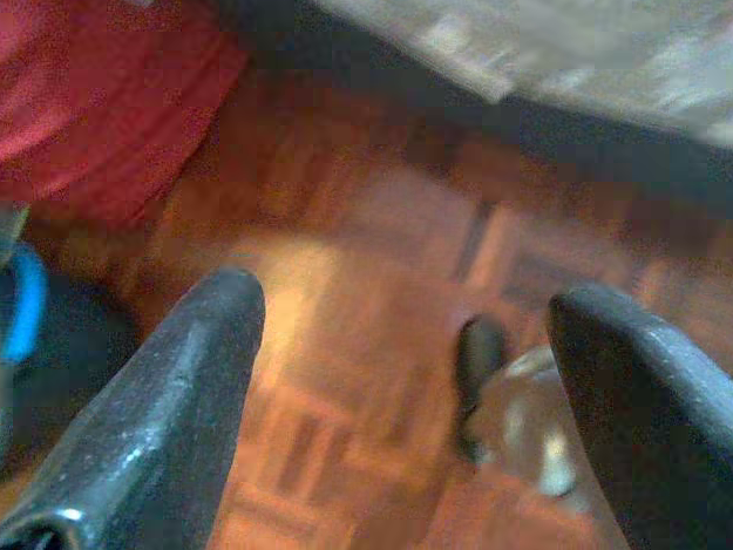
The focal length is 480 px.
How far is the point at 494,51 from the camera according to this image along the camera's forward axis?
406mm

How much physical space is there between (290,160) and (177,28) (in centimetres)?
23.2

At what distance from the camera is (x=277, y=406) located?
69.4 cm

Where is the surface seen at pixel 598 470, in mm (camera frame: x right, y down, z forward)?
(40, 34, 80)

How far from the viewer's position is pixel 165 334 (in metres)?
0.070

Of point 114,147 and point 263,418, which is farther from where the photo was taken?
point 263,418

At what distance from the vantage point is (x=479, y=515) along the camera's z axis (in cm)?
66.0

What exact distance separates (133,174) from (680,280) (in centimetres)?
75.1

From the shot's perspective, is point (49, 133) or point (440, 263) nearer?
point (49, 133)

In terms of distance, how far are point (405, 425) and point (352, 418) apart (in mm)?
77

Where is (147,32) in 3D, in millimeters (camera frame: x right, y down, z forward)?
(-230, -255, 492)

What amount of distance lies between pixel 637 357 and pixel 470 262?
619 millimetres

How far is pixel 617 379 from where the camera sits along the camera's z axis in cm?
7.5

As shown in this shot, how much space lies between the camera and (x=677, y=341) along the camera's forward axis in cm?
7.0

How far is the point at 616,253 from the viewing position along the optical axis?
26.12 inches

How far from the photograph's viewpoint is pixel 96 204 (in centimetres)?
57.6

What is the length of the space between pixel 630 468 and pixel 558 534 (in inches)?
27.73

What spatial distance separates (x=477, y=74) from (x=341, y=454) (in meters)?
0.529

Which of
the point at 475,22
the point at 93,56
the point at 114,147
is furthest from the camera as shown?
the point at 114,147

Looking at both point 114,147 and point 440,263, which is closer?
point 114,147

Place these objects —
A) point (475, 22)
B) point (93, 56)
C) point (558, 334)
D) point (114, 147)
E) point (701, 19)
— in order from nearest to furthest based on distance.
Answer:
point (558, 334) → point (701, 19) → point (475, 22) → point (93, 56) → point (114, 147)

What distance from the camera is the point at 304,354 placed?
694mm

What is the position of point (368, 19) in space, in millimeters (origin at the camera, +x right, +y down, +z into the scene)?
(2, -230, 421)
